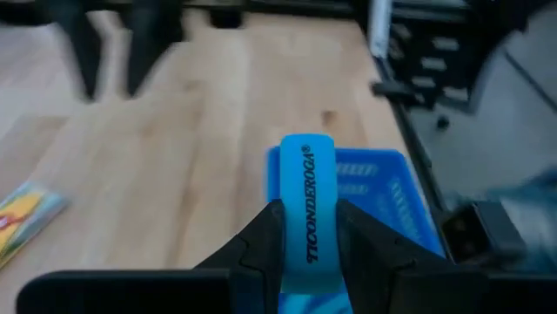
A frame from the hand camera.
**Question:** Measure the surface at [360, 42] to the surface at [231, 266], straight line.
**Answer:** 0.462 m

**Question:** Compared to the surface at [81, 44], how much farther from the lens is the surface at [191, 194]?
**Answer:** 0.088 m

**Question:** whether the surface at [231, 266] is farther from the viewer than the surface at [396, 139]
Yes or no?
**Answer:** No

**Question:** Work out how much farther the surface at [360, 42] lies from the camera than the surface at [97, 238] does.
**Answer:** 0.228 m

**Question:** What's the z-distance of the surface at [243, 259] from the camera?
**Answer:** 0.062 m

